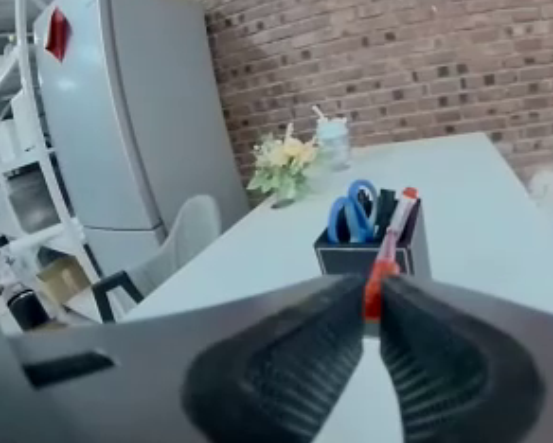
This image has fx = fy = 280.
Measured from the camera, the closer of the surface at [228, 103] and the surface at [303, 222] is the surface at [303, 222].
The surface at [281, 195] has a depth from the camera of 69 cm.
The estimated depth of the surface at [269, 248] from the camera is 55 cm.
